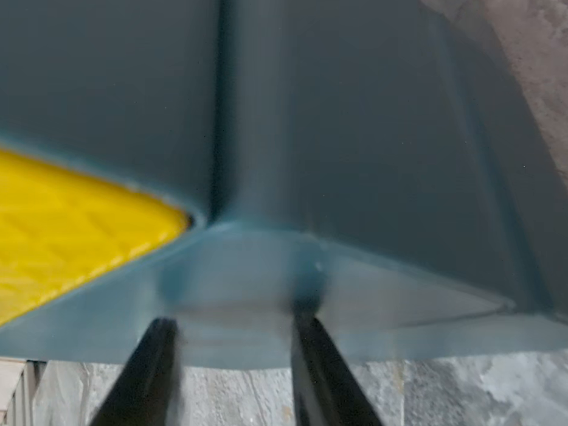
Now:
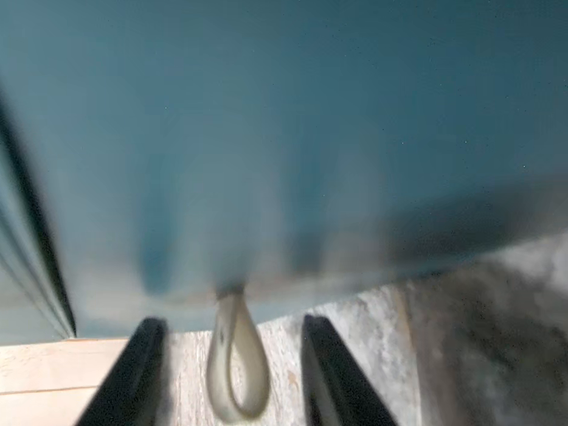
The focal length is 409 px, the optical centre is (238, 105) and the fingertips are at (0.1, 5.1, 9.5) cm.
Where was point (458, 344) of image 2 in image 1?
[434, 395]
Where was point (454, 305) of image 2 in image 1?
[434, 375]
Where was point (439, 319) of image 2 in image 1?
[424, 381]
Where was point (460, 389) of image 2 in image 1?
[432, 419]
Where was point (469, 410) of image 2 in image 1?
out of view
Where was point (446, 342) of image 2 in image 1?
[426, 394]
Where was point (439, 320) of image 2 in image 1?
[424, 381]
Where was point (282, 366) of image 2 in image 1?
[275, 402]
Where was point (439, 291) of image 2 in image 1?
[426, 366]
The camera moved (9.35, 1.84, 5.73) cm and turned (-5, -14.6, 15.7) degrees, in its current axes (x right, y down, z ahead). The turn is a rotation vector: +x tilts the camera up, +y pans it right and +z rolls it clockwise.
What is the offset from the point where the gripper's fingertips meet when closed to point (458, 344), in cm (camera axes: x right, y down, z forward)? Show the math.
Match in image 1: (434, 395)
Lens distortion: small
Without the rotation = (434, 395) rotated by (5, 14.6, -15.7) degrees = (649, 309)
Shift in x = 649 - 458 = 191 px
Pixels from centre = 649 - 238 = 411 px
Depth = (focal length * move right - pixels from centre * move ahead) / shift = (409 * 9.35 - 411 * 5.73) / 191 = (3824.15 - 2355.03) / 191 = 1469.12 / 191 = 7.7 cm
Right of the camera ~ 4.1 cm
Down from the camera ~ 4.2 cm
Offset = (right, down, depth) - fingertips = (4.1, 4.2, 7.7) - (0.1, 5.1, 9.5) = (4.0, -0.9, -1.8) cm
If I closed now, would that point be between the fingertips? maybe
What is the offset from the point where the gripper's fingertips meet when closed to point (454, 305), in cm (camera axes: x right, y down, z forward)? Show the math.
Match in image 1: (434, 375)
Lens distortion: small
Without the rotation = (434, 375) rotated by (5, 14.6, -15.7) degrees = (644, 288)
Shift in x = 644 - 454 = 190 px
Pixels from centre = 644 - 238 = 406 px
Depth = (focal length * move right - pixels from centre * move ahead) / shift = (409 * 9.35 - 406 * 5.73) / 190 = (3824.15 - 2326.38) / 190 = 1497.77 / 190 = 7.9 cm
Right of the camera ~ 4.2 cm
Down from the camera ~ 3.6 cm
Offset = (right, down, depth) - fingertips = (4.2, 3.6, 7.9) - (0.1, 5.1, 9.5) = (4.1, -1.5, -1.6) cm
If I closed now, would that point be between the fingertips? no
